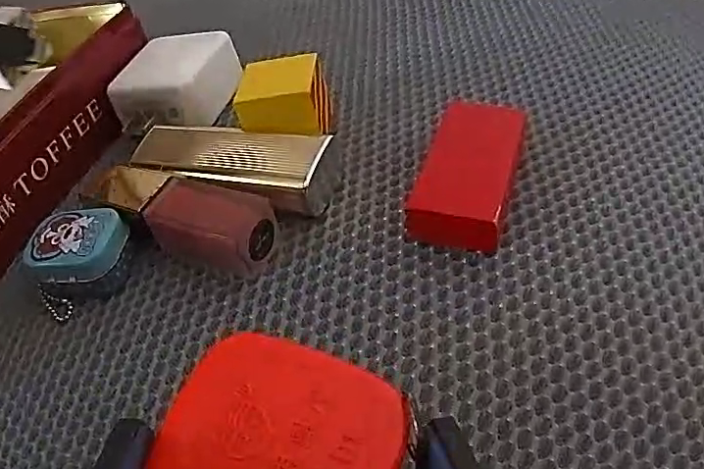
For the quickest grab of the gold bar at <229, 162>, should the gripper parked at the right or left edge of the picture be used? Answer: left
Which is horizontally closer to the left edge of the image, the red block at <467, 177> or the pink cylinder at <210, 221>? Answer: the pink cylinder
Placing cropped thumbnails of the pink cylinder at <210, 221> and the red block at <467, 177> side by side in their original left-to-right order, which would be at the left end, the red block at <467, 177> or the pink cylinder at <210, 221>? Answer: the pink cylinder
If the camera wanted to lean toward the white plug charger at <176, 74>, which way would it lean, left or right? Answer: left
